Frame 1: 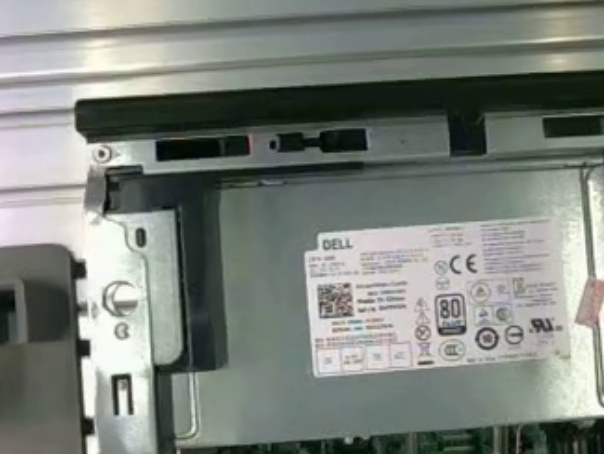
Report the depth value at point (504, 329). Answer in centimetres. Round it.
22
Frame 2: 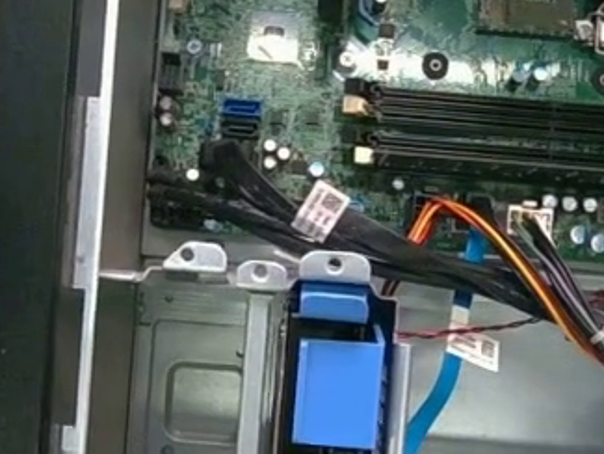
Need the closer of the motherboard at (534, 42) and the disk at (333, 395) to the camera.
disk
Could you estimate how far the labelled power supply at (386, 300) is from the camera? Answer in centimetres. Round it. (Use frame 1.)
22
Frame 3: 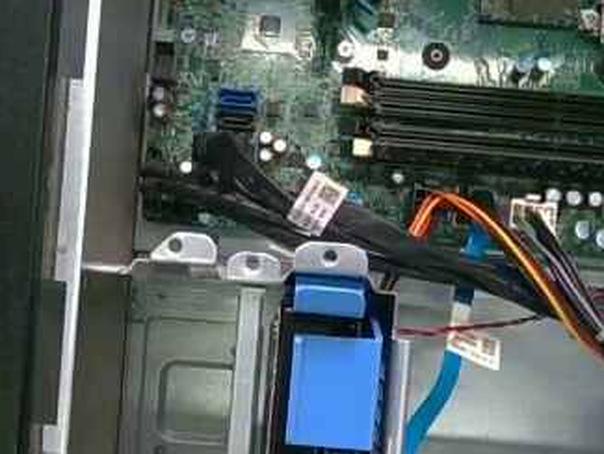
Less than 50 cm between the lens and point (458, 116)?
yes
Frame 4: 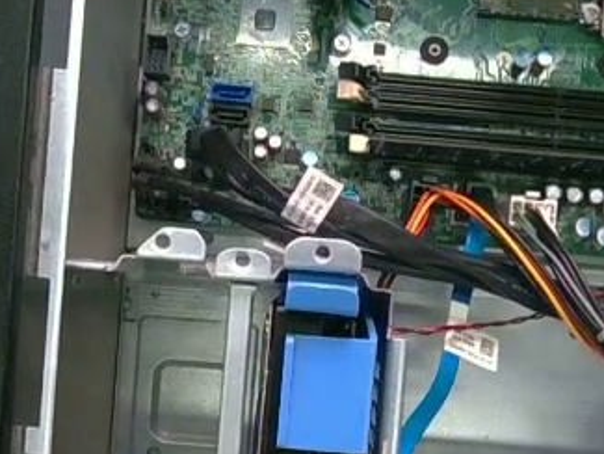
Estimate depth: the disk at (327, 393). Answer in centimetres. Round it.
17
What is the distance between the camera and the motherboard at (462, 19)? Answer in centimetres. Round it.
32
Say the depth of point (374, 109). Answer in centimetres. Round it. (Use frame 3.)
31
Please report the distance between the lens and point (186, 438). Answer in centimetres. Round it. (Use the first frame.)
21
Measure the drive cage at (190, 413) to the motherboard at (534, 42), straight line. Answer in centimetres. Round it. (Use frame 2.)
23
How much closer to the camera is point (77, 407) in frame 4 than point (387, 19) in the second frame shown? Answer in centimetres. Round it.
8
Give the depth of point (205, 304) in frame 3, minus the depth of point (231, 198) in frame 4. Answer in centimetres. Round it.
7
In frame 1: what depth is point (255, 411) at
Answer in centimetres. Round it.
22
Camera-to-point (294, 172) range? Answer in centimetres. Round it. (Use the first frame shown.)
22
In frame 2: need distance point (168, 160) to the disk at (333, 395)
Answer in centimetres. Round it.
17
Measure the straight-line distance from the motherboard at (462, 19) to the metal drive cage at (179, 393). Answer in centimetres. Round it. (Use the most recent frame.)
20
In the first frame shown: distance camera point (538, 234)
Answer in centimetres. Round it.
22
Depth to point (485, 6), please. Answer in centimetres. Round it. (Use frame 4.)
32
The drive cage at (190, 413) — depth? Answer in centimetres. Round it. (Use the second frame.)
33
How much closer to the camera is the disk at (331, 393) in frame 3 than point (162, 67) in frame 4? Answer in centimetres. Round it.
14
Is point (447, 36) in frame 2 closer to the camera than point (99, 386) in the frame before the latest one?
no
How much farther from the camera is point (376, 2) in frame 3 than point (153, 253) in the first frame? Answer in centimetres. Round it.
12
